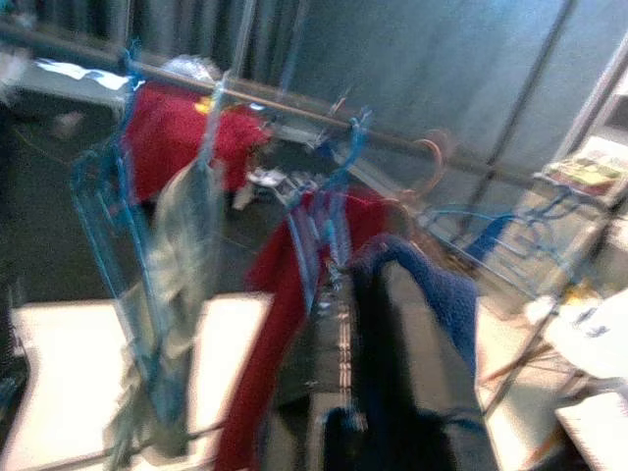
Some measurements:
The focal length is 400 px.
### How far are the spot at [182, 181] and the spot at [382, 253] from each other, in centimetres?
27.4 cm

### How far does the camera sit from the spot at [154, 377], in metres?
0.376 m

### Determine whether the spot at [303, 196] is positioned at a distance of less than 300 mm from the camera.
no

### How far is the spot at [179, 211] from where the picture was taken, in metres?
0.334 m

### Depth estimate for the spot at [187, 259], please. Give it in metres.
0.339 m

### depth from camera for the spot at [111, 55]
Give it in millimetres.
294 mm

